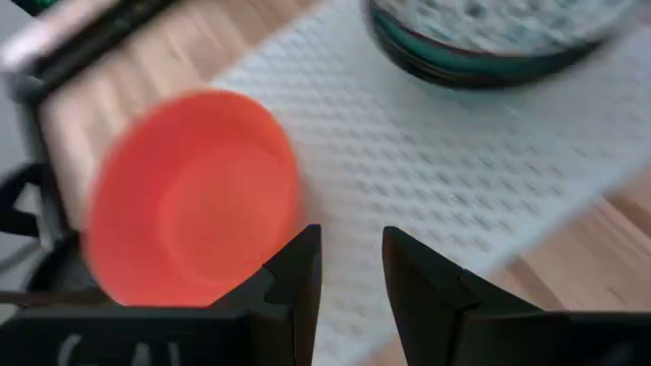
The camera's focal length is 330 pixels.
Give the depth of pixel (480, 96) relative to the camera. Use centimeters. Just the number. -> 19.5
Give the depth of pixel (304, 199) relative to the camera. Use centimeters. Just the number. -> 20.2
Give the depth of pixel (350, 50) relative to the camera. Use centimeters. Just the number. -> 22.8
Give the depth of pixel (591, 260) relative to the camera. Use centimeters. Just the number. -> 27.1
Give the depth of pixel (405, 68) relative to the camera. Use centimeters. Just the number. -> 15.5
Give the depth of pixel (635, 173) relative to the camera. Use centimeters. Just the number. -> 16.5
